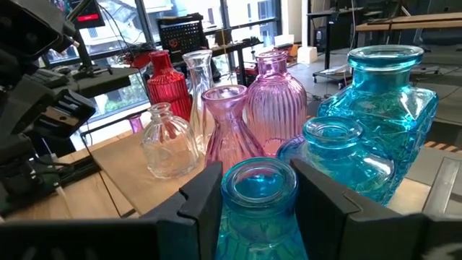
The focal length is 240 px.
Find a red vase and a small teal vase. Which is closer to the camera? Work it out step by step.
Red vase: at (167, 87), depth ≈ 35.3 cm
Small teal vase: at (347, 156), depth ≈ 12.9 cm
Depths: 12.9 < 35.3
Closer: small teal vase
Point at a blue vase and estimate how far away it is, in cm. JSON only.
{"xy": [260, 237], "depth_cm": 8.7}
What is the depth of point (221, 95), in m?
0.19
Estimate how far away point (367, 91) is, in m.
0.17
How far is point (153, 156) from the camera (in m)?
0.27
